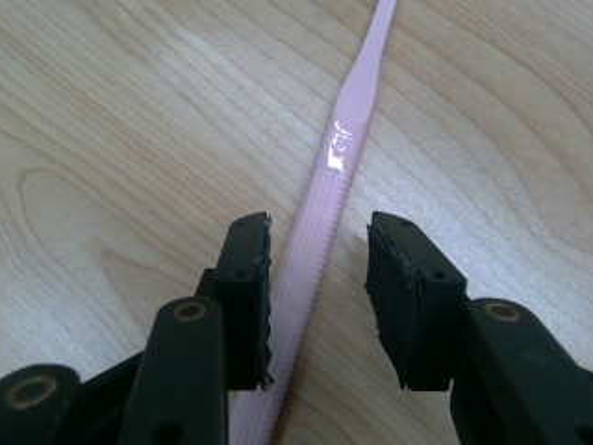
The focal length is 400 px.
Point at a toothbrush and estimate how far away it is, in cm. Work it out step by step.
Location: (256, 408)
Endpoints: (296, 216), (333, 228)
Size in the image = sqrt((333 - 296)**2 + (228 - 216)**2) = 39 px
Real size ~ 1.2 cm
Depth = focal length * real size / size in the image = 400 * 1.2 / 39 = 12.3 cm
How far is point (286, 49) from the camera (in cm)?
13.7
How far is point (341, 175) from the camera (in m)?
0.128
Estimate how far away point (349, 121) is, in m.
0.130
